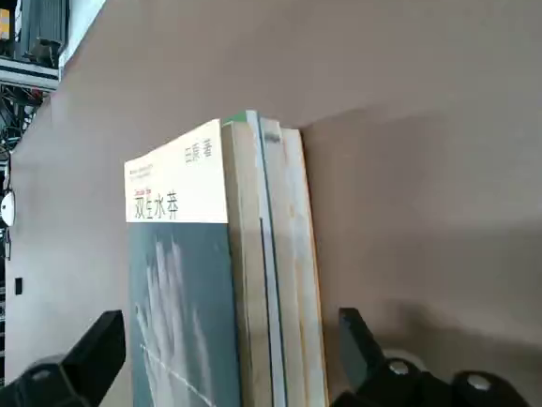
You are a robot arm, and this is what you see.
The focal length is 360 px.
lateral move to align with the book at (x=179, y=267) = 37 millimetres left
